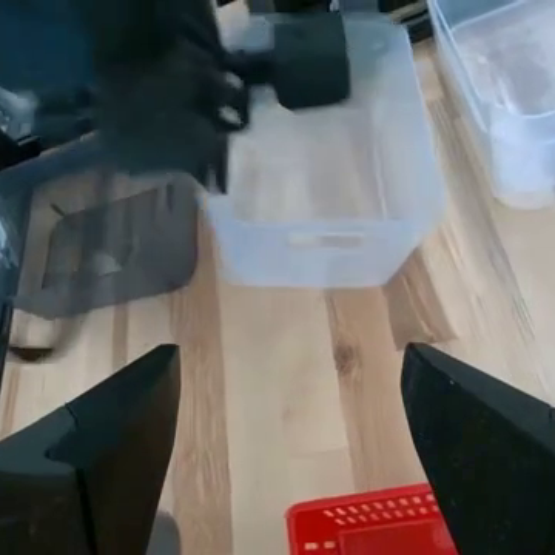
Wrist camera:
left or right of the gripper, the red basket @ [380, 523]?
=> right
Need depth of the red basket @ [380, 523] from the camera. Answer in centimeters. Just the number.
=> 29.4
